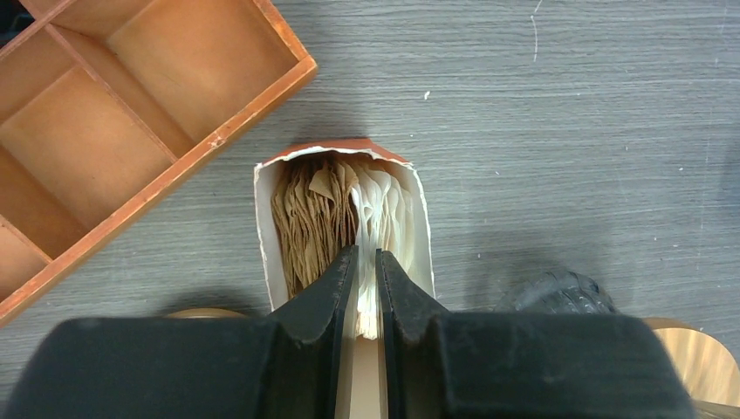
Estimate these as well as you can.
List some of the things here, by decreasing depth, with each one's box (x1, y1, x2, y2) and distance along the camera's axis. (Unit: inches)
- black plastic object: [497, 270, 619, 313], 10.4 in
- wooden compartment tray: [0, 0, 317, 326], 8.7 in
- round wooden lid: [646, 319, 740, 406], 7.9 in
- box of coffee filters: [254, 139, 435, 417], 6.1 in
- brown paper coffee filter: [271, 153, 357, 298], 6.0 in

